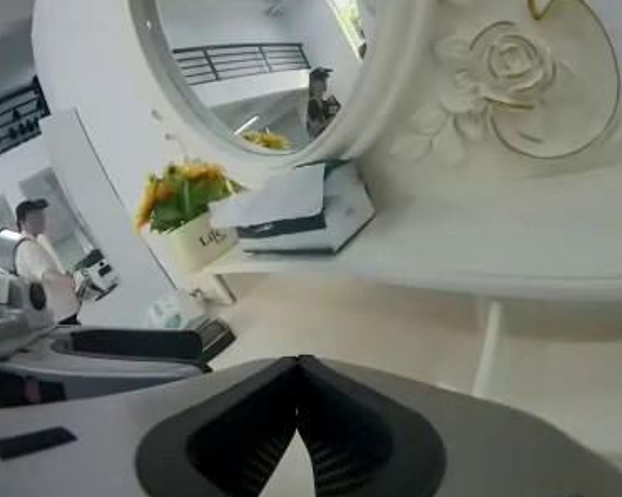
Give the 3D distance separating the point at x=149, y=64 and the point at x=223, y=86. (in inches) 170 inches
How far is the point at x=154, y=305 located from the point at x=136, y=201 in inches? 36 inches
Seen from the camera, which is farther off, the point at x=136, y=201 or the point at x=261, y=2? the point at x=261, y=2
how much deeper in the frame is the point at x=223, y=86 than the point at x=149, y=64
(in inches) 132 inches
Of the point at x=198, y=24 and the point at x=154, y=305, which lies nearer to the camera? the point at x=154, y=305
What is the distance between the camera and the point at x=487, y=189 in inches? 8 inches
